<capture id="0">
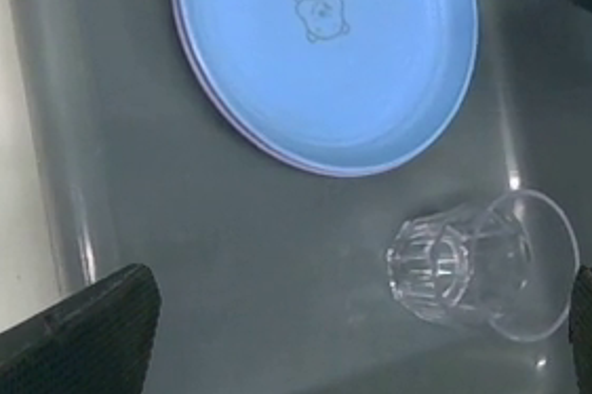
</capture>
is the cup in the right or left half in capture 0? right
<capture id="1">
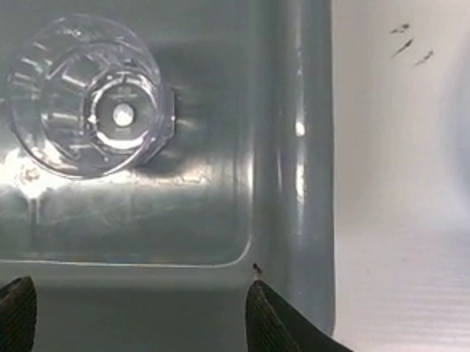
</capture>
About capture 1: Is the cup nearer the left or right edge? left
